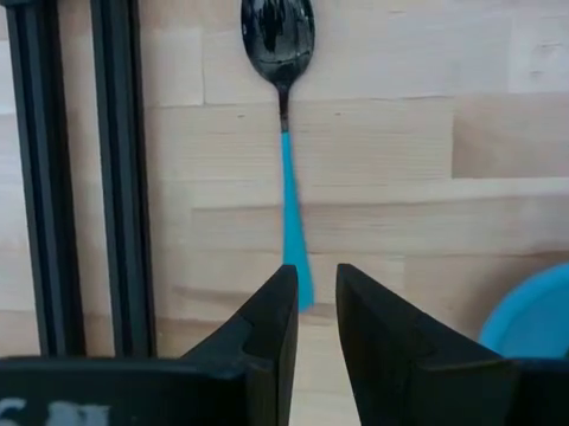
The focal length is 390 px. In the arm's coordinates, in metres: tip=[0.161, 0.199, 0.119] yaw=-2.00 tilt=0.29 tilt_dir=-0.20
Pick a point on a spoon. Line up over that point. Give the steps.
Spoon: at (277, 19)
Spot straight below the gripper: (308, 233)
Gap right in the image ≈ -0.017 m
Gap up in the image ≈ 0.121 m
Image right, in the arm's axes = (cos(yaw), sin(yaw)) = (cos(-2.00), sin(-2.00)) = (-0.416, -0.909)
Image up, in the arm's axes = (-sin(yaw), cos(yaw)) = (0.909, -0.416)
Move = gap right × image right + gap up × image up = -0.017 × (-0.416, -0.909) + 0.121 × (0.909, -0.416) = (0.117, -0.035) m
Target = tip + move = (0.161, 0.199) + (0.117, -0.035) = (0.278, 0.164) m
Distance to move = √(0.117² + (-0.035)²) = 0.122 m
Lined up to begin with (within 0.02 m)? 0.122 ≥ 0.02, so no
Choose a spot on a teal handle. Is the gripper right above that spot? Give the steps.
Teal handle: at (295, 253)
Spot straight below the gripper: (308, 233)
Gap right in the image ≈ -0.008 m
Gap up in the image ≈ -0.013 m
Image right, in the arm's axes = (cos(yaw), sin(yaw)) = (cos(-2.00), sin(-2.00)) = (-0.416, -0.909)
Image up, in the arm's axes = (-sin(yaw), cos(yaw)) = (0.909, -0.416)
Move = gap right × image right + gap up × image up = -0.008 × (-0.416, -0.909) + (-0.013) × (0.909, -0.416) = (-0.008, 0.013) m
Target = tip + move = (0.161, 0.199) + (-0.008, 0.013) = (0.153, 0.212) m
Distance to move = √((-0.008)² + 0.013²) = 0.015 m
Lined up (within 0.02 m)? 0.015 < 0.02, so yes
